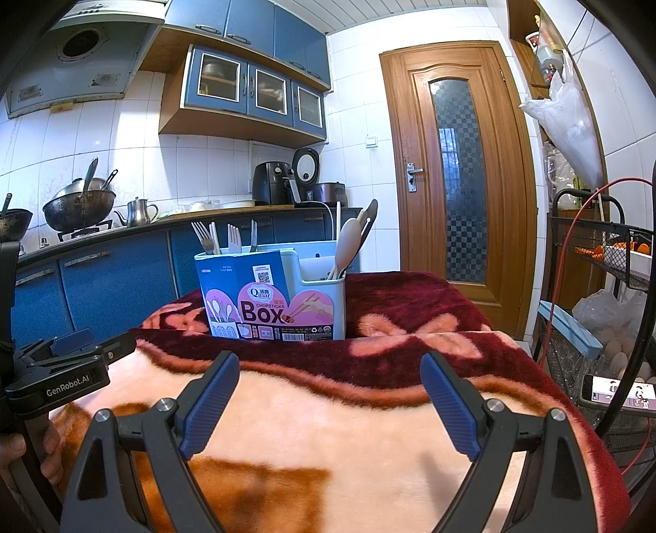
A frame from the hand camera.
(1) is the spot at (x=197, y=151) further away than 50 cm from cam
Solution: Yep
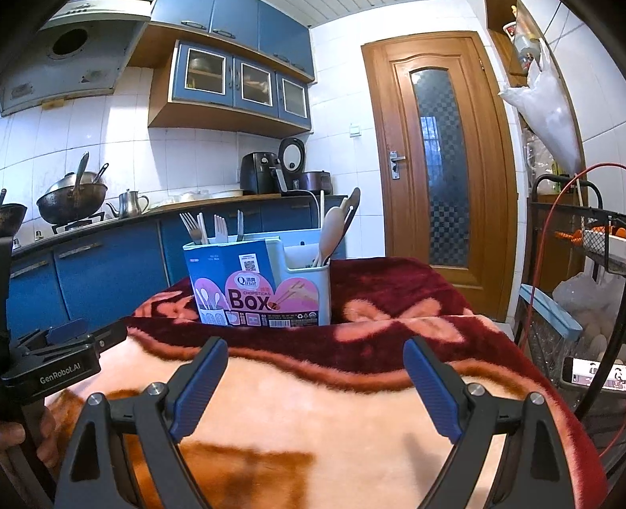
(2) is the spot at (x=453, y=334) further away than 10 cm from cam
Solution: Yep
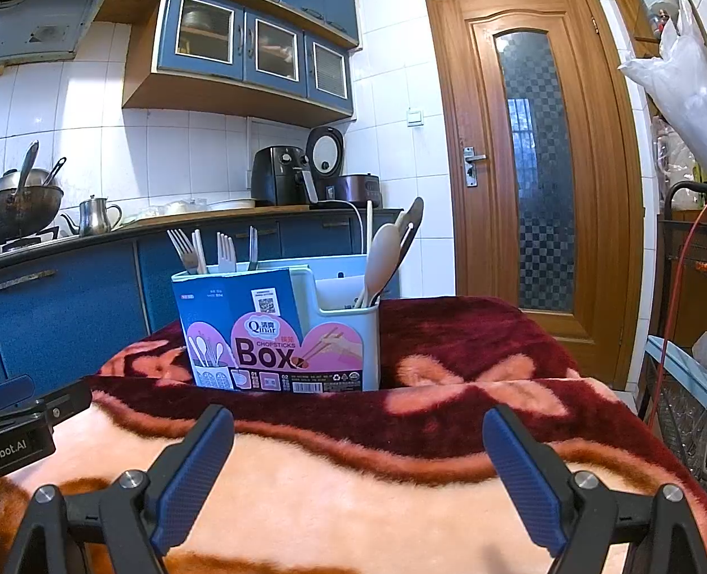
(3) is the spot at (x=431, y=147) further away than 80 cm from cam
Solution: Yep
